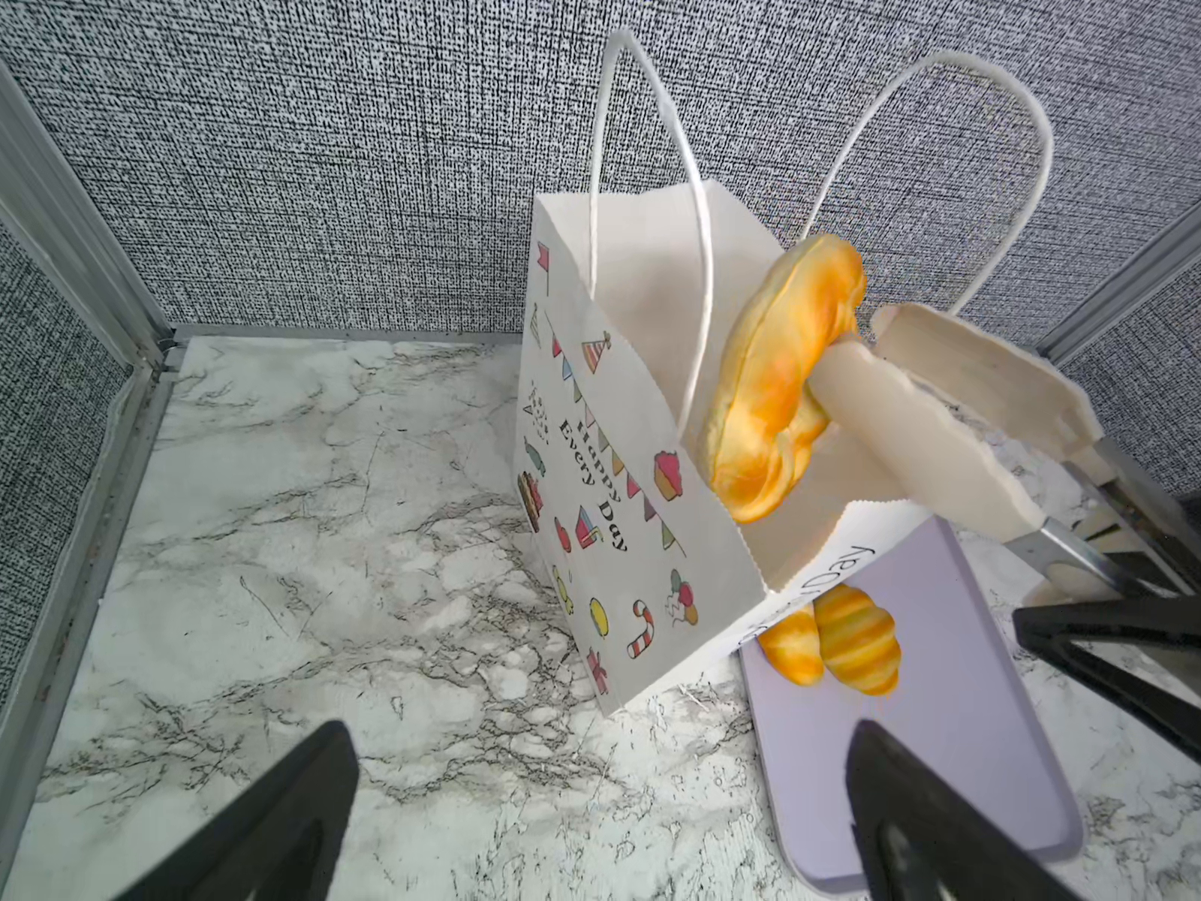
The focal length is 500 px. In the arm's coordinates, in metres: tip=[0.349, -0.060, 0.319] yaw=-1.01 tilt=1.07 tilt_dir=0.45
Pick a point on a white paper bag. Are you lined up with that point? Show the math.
White paper bag: pixel (672, 583)
Where the gripper would land, going straight down: (506, 807)
Error right in the picture ≈ 0.059 m
Error up in the picture ≈ 0.077 m
Picture right, in the arm's axes = (cos(yaw), sin(yaw)) = (cos(-1.01), sin(-1.01)) = (0.532, -0.847)
Picture up, in the arm's axes = (-sin(yaw), cos(yaw)) = (0.847, 0.532)
Move = error right × picture right + error up × picture up = 0.059 × (0.532, -0.847) + 0.077 × (0.847, 0.532) = (0.097, -0.009) m
Goal = tip + move = (0.349, -0.060) + (0.097, -0.009) = (0.446, -0.069) m
Length of the move = √(0.097² + (-0.009)²) = 0.097 m
Lined up (within 0.02 m)? 0.097 ≥ 0.02, so no
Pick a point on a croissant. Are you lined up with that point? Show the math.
Croissant: pixel (766, 420)
Where the gripper would land, going straight down: (506, 807)
Error right in the picture ≈ 0.062 m
Error up in the picture ≈ 0.093 m
Picture right, in the arm's axes = (cos(yaw), sin(yaw)) = (cos(-1.01), sin(-1.01)) = (0.532, -0.847)
Picture up, in the arm's axes = (-sin(yaw), cos(yaw)) = (0.847, 0.532)
Move = error right × picture right + error up × picture up = 0.062 × (0.532, -0.847) + 0.093 × (0.847, 0.532) = (0.112, -0.003) m
Goal = tip + move = (0.349, -0.060) + (0.112, -0.003) = (0.461, -0.063) m
Length of the move = √(0.112² + (-0.003)²) = 0.112 m
Lined up (within 0.02 m)? 0.112 ≥ 0.02, so no
